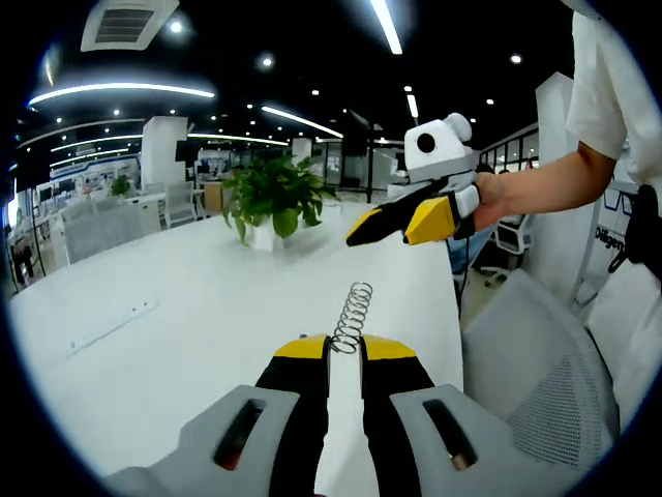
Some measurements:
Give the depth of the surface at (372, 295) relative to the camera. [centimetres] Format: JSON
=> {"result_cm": 48.1}
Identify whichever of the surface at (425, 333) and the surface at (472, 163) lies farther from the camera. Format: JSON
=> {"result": "surface at (425, 333)"}
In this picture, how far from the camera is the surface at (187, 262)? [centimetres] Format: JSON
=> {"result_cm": 54.8}
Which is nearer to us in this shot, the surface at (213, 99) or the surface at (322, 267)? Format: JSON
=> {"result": "surface at (322, 267)"}
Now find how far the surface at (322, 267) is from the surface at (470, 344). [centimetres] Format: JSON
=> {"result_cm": 42.4}
